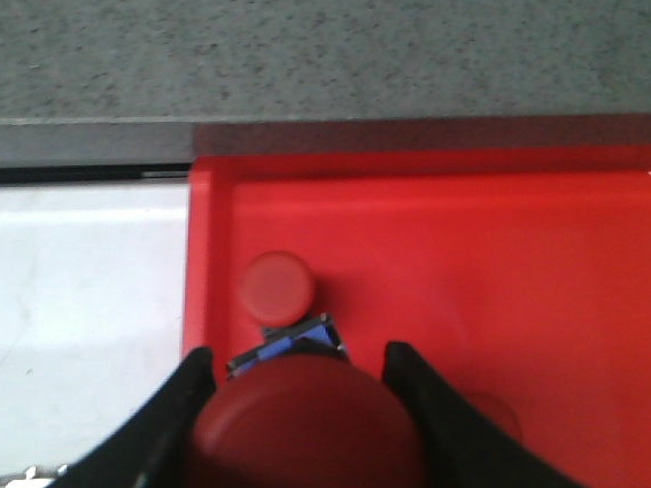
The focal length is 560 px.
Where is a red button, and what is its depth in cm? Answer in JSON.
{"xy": [307, 438], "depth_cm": 7.6}
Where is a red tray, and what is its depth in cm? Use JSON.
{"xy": [508, 271], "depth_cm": 35.5}
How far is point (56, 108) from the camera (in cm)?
28.9
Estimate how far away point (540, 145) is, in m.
0.324
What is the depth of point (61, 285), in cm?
35.5
